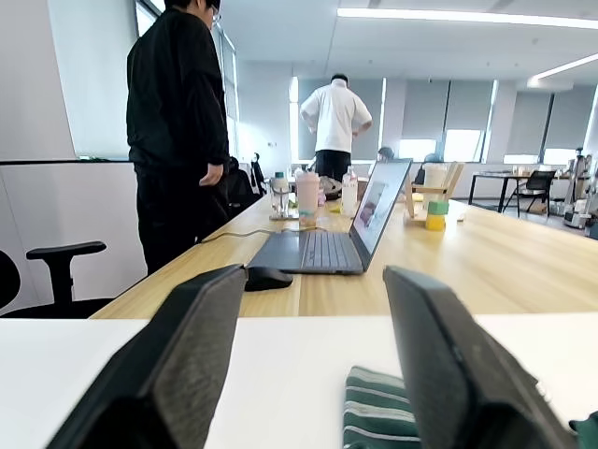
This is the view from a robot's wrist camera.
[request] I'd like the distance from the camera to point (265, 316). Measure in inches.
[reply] 15 inches.
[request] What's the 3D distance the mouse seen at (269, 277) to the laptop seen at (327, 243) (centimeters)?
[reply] 25 centimeters.
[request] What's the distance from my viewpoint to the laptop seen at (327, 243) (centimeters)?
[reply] 67 centimeters.
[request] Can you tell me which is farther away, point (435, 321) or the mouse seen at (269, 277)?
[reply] The mouse seen at (269, 277).
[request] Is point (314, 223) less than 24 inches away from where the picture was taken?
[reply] No.
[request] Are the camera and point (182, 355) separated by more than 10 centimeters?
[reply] No.
